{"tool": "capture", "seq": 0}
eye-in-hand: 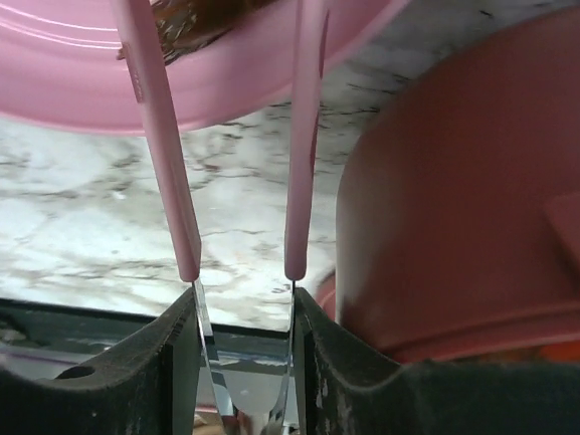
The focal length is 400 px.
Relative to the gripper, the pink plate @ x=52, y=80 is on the left.
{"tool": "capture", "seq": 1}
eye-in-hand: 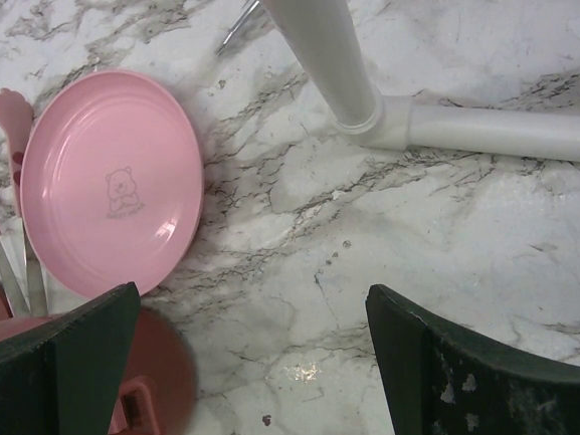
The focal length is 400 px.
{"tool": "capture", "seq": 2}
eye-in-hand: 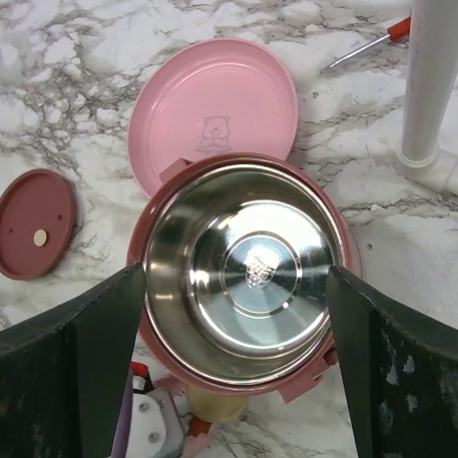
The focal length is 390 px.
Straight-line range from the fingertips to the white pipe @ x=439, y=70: 6 in.
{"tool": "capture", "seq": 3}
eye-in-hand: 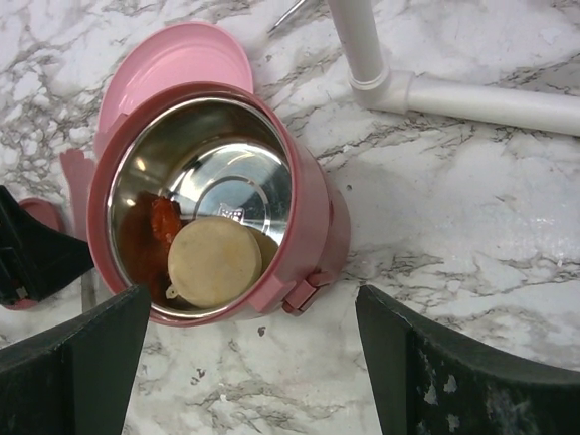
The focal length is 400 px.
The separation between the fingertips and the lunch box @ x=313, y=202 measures 4 in.
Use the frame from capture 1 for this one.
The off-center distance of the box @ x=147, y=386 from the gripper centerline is 3 in left.
